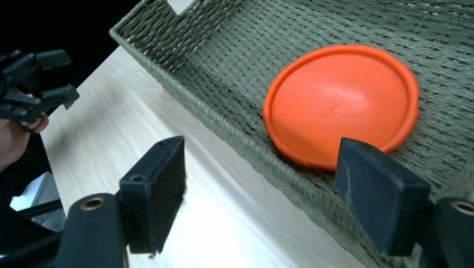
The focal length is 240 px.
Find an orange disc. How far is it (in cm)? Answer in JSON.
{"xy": [341, 103], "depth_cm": 25.6}
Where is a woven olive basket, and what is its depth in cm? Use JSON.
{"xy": [185, 41], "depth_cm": 39.0}
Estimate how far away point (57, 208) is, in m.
1.39
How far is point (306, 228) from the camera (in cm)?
23.0
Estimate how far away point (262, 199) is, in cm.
26.0
